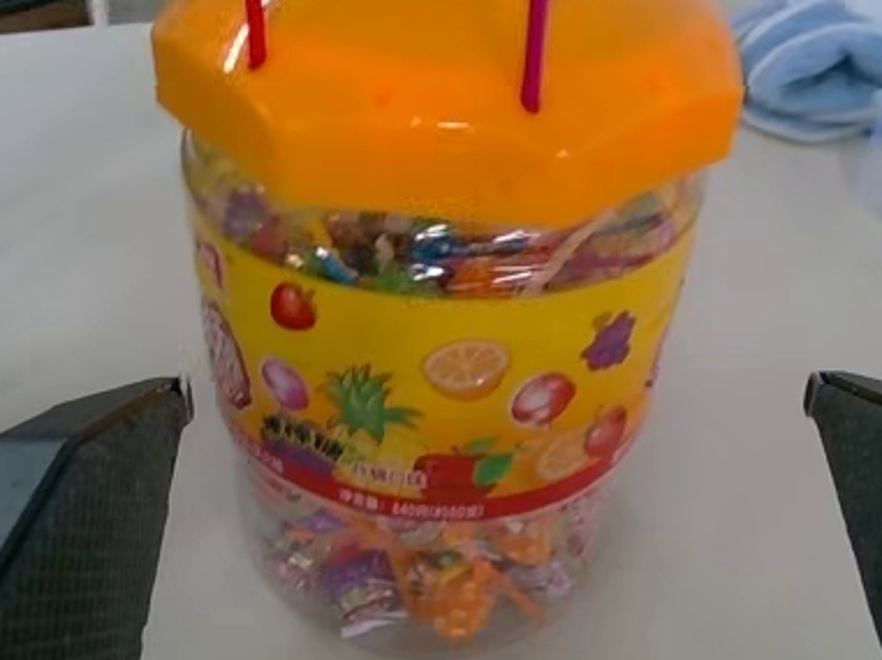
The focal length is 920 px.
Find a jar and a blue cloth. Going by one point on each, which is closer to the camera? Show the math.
Jar: at (420, 320), depth ≈ 19.6 cm
Blue cloth: at (816, 61), depth ≈ 62.8 cm
Compare the depths: 19.6 < 62.8
Answer: jar
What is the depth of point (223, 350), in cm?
23.4
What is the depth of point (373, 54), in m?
0.176
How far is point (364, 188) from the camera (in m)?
0.177
